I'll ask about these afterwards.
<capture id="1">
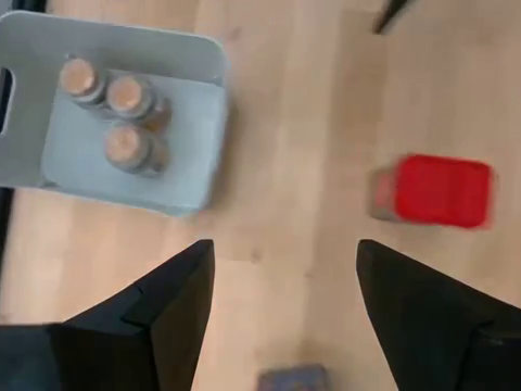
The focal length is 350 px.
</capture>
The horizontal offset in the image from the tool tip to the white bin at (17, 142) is 22 cm left.
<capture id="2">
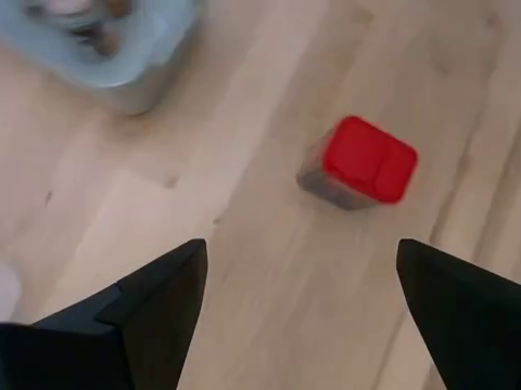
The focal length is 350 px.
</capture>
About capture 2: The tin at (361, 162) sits 15 cm from the gripper's fingertips.
